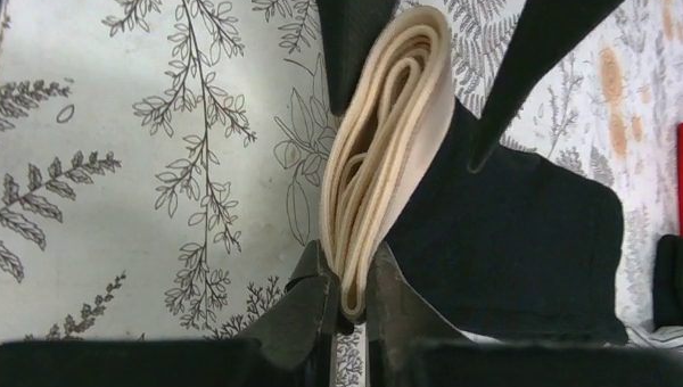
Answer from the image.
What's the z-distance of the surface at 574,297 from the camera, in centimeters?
25.3
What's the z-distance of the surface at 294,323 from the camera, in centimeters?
8.6
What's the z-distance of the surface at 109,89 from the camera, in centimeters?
12.2
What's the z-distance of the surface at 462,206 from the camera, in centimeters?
20.8
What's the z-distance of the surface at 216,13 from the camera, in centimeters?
14.2
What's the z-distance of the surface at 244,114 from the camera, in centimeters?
14.6
